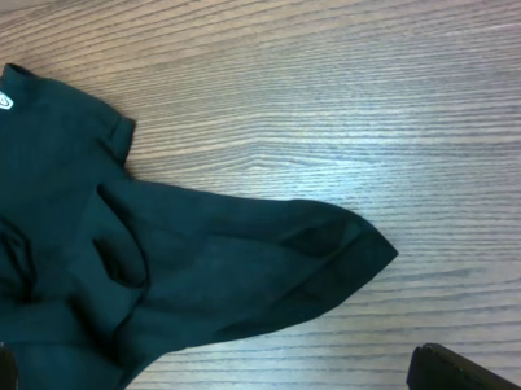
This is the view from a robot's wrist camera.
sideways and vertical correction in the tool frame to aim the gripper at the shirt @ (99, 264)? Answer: left: 93 millimeters and down: 111 millimeters
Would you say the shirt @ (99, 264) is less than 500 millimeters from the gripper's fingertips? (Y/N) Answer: Y
